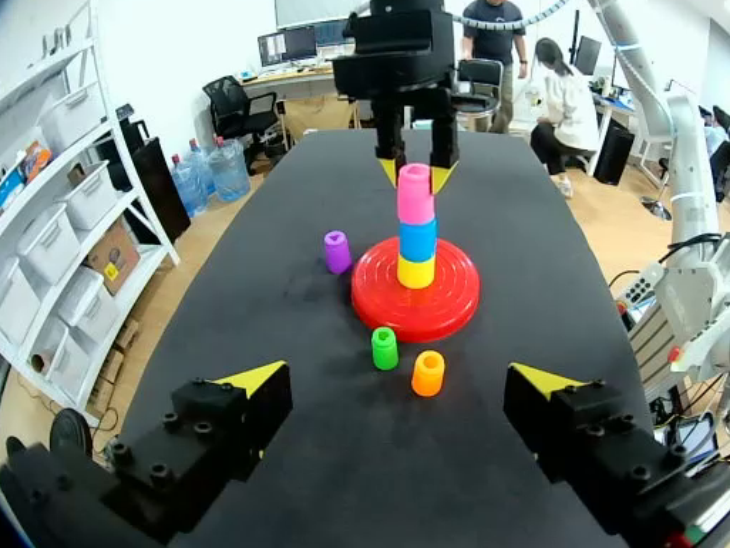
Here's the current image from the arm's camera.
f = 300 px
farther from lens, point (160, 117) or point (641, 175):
Point (641, 175)
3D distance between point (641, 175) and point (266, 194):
3.5m
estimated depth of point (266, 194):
0.6m
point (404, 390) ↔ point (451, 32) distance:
0.4m
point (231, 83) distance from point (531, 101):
2.9m
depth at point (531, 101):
2.3m
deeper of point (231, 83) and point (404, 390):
Point (231, 83)
